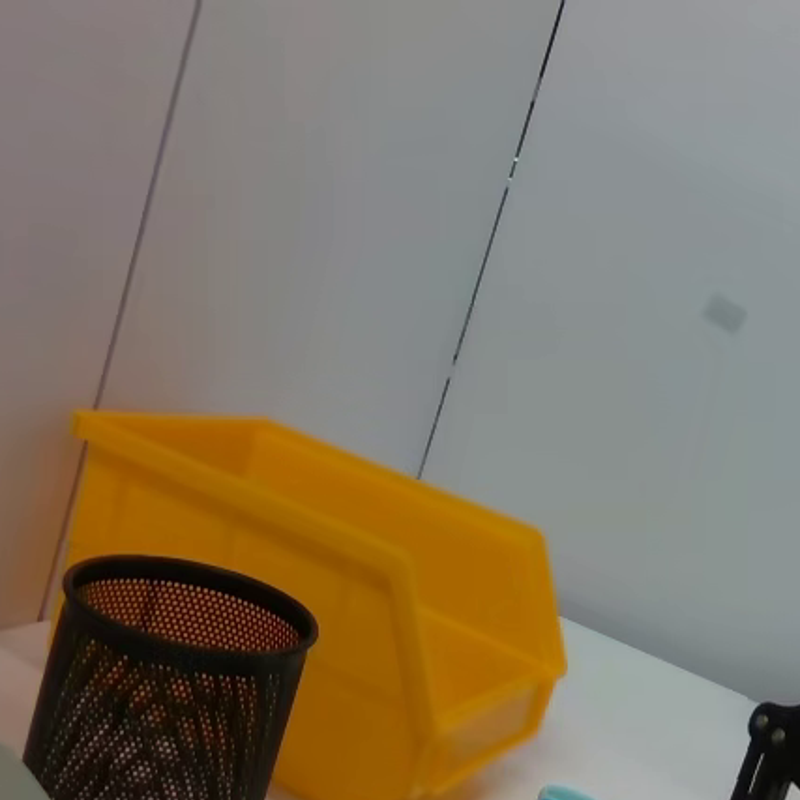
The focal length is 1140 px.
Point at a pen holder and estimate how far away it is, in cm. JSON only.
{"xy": [177, 656], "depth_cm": 33.7}
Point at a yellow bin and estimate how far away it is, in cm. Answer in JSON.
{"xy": [364, 553], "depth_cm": 45.4}
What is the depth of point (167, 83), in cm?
54.0
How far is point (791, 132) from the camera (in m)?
0.854
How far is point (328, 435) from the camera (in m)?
0.792
